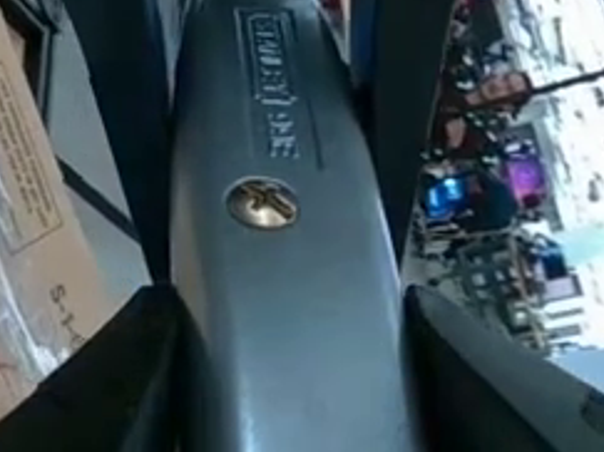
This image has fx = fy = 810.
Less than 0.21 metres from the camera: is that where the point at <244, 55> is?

yes

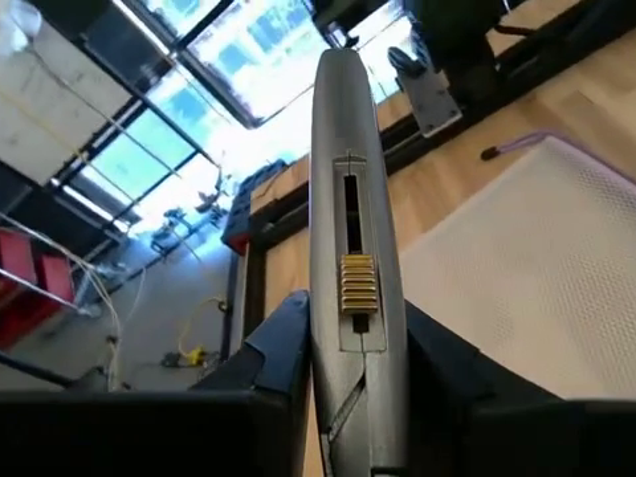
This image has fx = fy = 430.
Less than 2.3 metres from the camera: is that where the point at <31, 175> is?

no

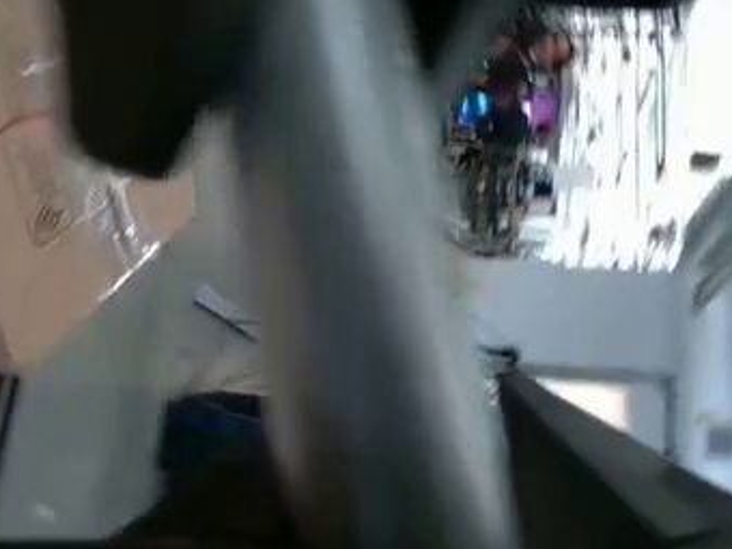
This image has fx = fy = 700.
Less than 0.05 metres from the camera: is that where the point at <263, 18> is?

no

